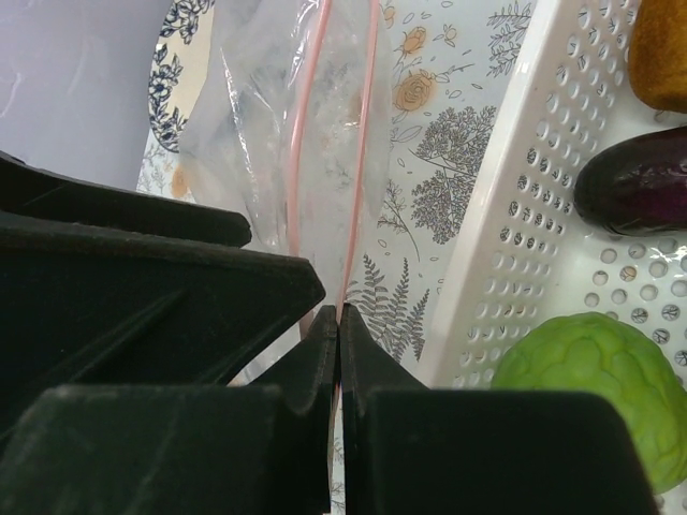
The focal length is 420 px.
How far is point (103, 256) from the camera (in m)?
0.081
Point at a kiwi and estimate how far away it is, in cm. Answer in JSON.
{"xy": [660, 47], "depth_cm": 17.0}
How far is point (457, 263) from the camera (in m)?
0.175
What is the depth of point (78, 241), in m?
0.076
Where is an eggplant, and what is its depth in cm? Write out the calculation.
Position in the image: (633, 182)
Endpoints: (630, 140), (630, 235)
Size in the image = 235 - 140 = 95 px
Real size ~ 4.1 cm
Depth = focal length * real size / size in the image = 420 * 4.1 / 95 = 18.1 cm
